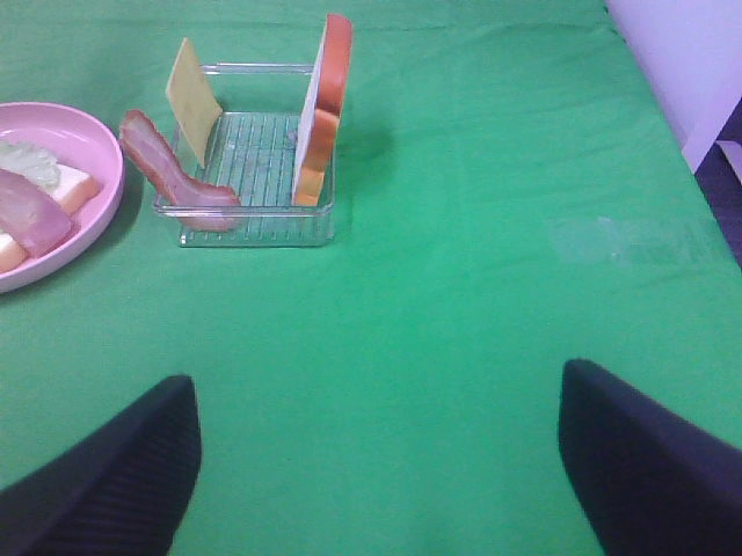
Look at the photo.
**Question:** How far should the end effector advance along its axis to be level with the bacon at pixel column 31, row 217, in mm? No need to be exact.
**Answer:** 325 mm

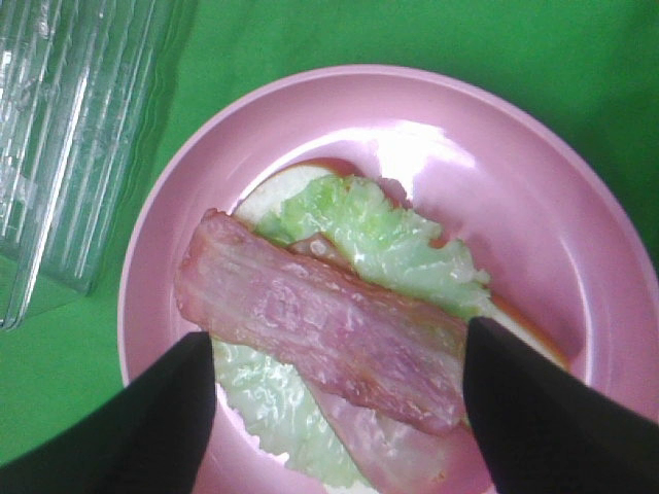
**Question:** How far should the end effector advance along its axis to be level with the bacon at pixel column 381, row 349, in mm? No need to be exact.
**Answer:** 58 mm

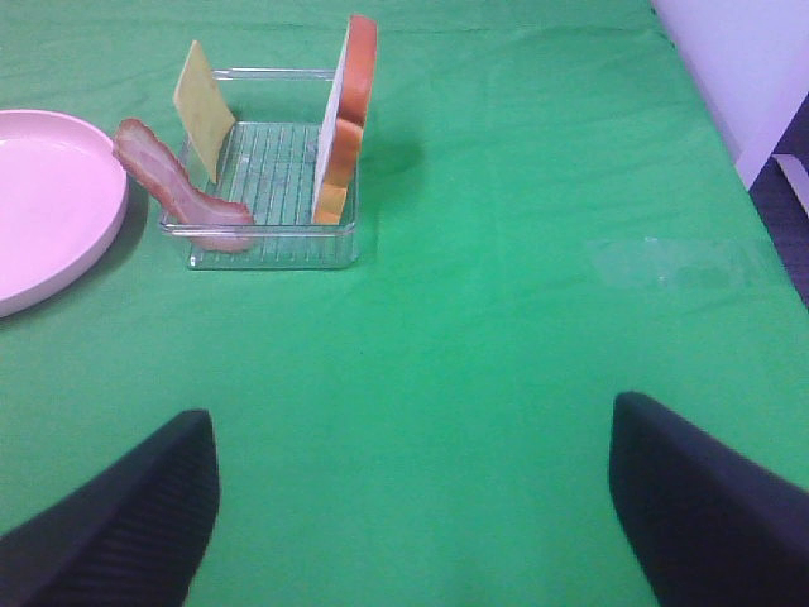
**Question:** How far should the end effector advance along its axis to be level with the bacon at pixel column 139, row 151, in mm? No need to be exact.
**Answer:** 322 mm

